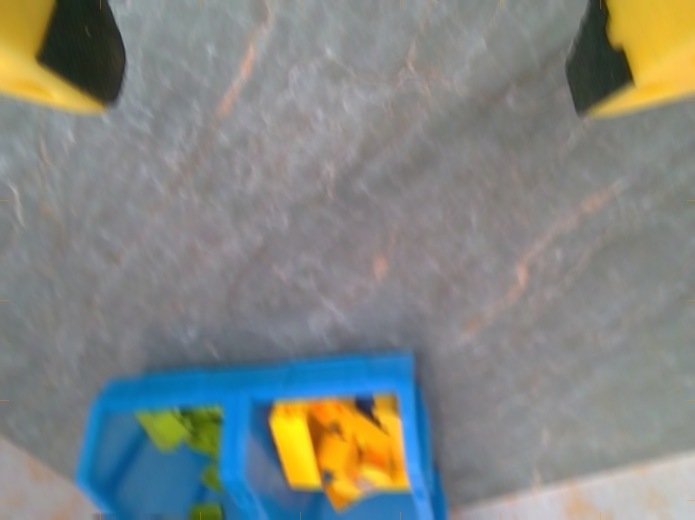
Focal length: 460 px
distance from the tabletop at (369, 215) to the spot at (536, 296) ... 6.0 in
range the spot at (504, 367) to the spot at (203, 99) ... 13.3 in
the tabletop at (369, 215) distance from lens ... 13.9 in
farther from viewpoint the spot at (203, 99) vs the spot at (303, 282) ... The spot at (303, 282)
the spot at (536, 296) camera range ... 14.7 in
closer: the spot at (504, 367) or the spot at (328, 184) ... The spot at (328, 184)
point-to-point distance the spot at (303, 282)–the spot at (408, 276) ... 3.5 in
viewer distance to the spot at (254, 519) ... 15.8 in
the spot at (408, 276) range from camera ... 14.9 in
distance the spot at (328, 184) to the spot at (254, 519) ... 11.7 in
